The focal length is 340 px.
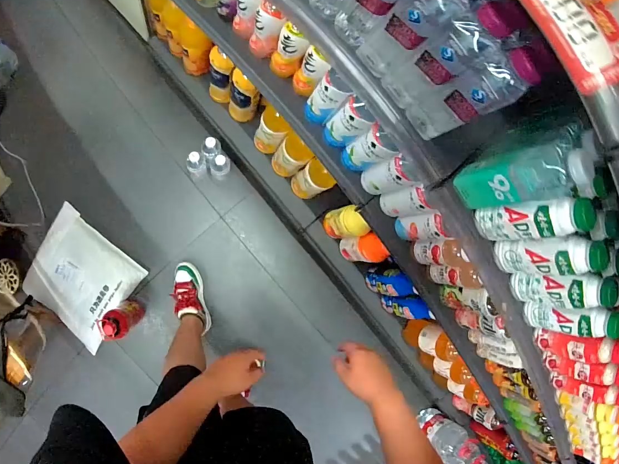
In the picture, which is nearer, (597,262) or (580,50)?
(580,50)

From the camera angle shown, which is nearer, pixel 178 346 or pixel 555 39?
pixel 555 39

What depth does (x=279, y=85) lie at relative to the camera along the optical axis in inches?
28.27

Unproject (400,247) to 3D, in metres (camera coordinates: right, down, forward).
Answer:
(0.217, 0.035, 0.794)

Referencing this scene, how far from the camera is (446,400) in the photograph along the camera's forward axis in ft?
4.014

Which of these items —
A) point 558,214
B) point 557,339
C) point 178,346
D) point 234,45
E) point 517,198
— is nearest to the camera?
point 558,214

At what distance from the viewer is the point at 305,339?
1.261 m

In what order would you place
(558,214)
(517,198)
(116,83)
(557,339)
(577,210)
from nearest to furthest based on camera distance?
(577,210), (558,214), (517,198), (557,339), (116,83)

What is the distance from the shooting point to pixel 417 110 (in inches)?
17.07

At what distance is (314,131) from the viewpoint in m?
0.739

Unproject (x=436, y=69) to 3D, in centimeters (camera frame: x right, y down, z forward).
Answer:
(14.8, -19.6, 35.1)

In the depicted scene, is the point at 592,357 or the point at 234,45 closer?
the point at 592,357

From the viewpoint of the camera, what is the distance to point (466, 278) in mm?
666

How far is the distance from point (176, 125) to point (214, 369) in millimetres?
986

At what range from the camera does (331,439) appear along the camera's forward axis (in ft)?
4.260

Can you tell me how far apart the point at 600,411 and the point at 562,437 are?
25.5 cm

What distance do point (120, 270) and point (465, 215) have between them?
105.3cm

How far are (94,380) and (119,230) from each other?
2.122 ft

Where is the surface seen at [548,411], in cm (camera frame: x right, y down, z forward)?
(56.8, 40.1, 57.0)

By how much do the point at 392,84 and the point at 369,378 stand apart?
0.427m

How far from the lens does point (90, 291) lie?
3.264ft

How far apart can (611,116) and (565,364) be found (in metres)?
0.490

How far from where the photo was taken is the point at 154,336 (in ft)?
3.606
